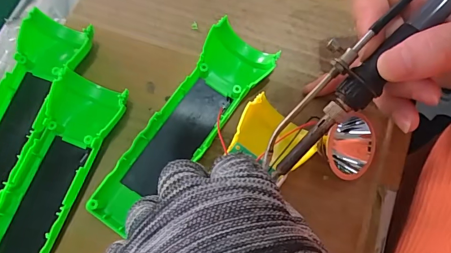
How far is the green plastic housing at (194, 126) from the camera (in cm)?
24.2
